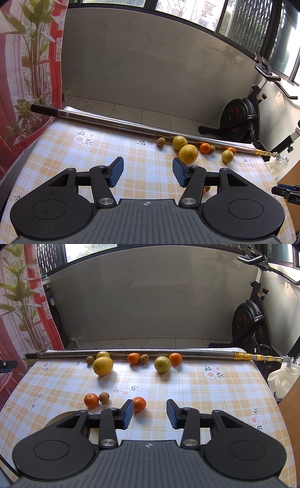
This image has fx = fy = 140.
the spot at (204,152) observed depth = 44.9 centimeters
the spot at (235,97) observed depth = 141.9 centimeters
the spot at (90,148) observed depth = 35.7 centimeters
the spot at (240,101) observed depth = 116.4 centimeters
the spot at (251,52) observed depth = 120.7 centimeters
the spot at (57,109) observed depth = 40.2 centimeters
